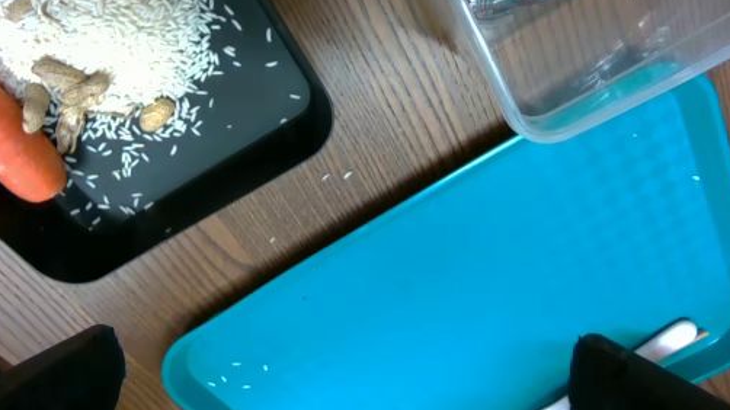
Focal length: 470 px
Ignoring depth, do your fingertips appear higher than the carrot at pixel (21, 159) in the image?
No.

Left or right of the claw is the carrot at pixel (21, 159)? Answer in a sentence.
For alignment with the carrot, the direction of travel is left.

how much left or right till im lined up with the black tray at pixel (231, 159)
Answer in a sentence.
The sideways correction needed to align the end effector with the black tray at pixel (231, 159) is 3 inches left.

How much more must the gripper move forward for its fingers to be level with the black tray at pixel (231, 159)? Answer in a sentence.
The remaining forward travel before the fingers are even with the black tray at pixel (231, 159) is 7 inches.

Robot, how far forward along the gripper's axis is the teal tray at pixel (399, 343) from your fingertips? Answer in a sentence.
Only counting the approach direction, the teal tray at pixel (399, 343) is forward of the fingertip plane by 8 inches.

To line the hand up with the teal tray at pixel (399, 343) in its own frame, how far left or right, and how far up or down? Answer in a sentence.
In the gripper's frame, pointing the fingers straight at the teal tray at pixel (399, 343) calls for a shift of 2 inches right and 8 inches down.

